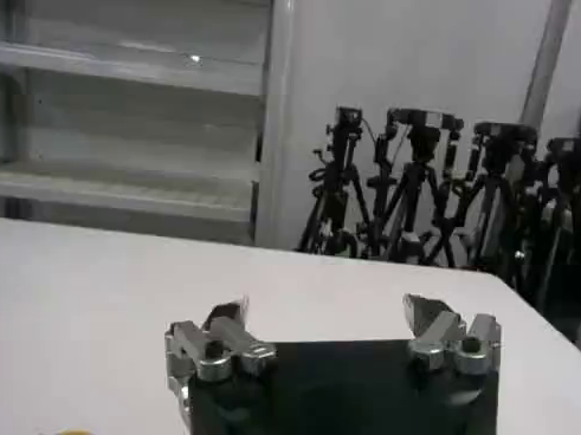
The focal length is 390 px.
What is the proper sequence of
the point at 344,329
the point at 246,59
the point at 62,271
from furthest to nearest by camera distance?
the point at 246,59, the point at 62,271, the point at 344,329

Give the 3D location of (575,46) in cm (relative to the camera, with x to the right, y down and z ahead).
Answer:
(116.0, -69.5, 150.6)

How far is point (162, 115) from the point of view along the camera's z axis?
1.47 meters

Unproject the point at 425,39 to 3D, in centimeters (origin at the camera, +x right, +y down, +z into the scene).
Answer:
(53.7, -70.6, 152.4)

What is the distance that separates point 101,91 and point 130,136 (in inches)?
7.13

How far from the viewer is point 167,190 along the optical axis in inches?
50.86

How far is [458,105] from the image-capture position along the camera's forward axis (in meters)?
1.59

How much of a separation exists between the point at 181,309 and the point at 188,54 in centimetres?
120.4

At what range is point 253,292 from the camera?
0.54 meters

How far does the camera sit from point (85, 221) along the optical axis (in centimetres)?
156.0

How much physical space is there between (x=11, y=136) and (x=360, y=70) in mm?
1322

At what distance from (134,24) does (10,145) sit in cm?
63.2

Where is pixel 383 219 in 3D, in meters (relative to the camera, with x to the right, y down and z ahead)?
(0.315, 0.007, 1.297)

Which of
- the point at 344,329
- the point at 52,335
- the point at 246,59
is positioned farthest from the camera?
the point at 246,59

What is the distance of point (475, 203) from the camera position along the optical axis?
5.060 feet

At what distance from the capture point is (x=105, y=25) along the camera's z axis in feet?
4.68

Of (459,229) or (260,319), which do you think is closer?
(260,319)

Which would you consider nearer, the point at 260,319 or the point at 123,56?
the point at 260,319

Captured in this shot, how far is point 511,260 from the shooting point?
3.824ft

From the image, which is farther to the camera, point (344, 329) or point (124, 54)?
point (124, 54)

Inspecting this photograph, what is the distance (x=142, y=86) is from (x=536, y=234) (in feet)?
4.90

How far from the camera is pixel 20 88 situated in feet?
4.81

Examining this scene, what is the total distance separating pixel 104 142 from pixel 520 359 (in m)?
1.50
